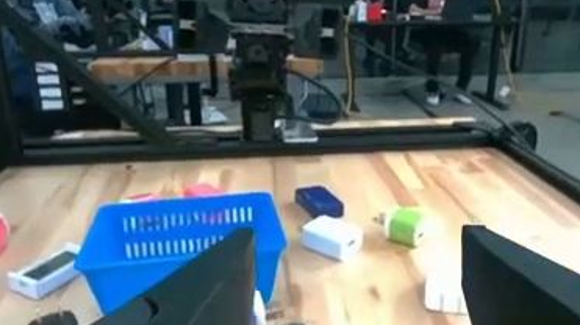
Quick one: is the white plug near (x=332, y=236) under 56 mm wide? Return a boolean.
true
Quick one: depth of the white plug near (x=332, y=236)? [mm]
475
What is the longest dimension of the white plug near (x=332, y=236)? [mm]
58
